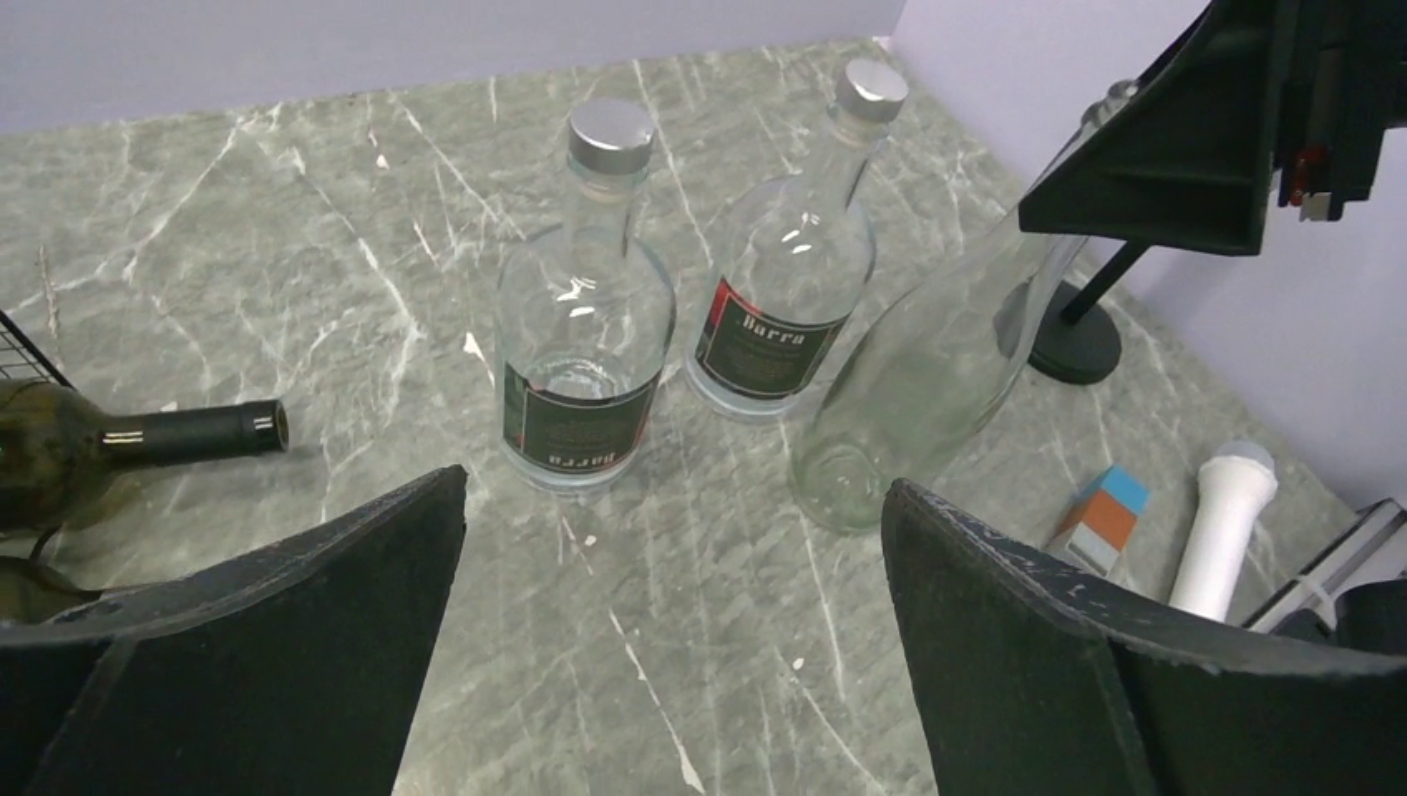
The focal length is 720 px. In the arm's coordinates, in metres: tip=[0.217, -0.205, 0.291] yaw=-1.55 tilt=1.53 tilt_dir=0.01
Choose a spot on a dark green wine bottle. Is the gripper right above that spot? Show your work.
Dark green wine bottle: at (70, 446)
Where the gripper would land: (554, 751)
Offset right in the image ≈ -0.247 m
Offset up in the image ≈ 0.106 m
Image right, in the arm's axes = (cos(yaw), sin(yaw)) = (cos(-1.55), sin(-1.55)) = (0.021, -1.000)
Image up, in the arm's axes = (-sin(yaw), cos(yaw)) = (1.000, 0.021)
Move = offset right · image right + offset up · image up = -0.247 · (0.021, -1.000) + 0.106 · (1.000, 0.021) = (0.101, 0.249) m
New position = tip + move = (0.217, -0.205) + (0.101, 0.249) = (0.318, 0.044) m
Distance to move = √(0.101² + 0.249²) = 0.269 m
Lined up (within 0.02 m)? 0.269 ≥ 0.02, so no
